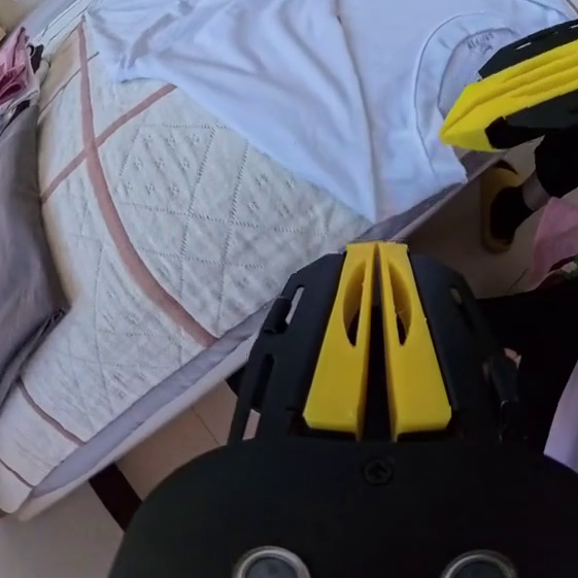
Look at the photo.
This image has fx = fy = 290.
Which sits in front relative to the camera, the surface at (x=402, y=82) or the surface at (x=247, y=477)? surface at (x=247, y=477)
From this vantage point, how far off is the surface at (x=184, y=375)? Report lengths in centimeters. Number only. 23.6
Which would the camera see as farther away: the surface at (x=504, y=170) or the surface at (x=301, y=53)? surface at (x=504, y=170)
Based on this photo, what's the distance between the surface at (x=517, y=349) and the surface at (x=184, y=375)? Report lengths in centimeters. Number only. 30.8
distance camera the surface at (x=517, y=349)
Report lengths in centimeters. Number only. 22.3
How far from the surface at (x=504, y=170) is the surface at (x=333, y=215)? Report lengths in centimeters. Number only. 79.7
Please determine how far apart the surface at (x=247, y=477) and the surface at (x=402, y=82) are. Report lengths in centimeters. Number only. 25.1
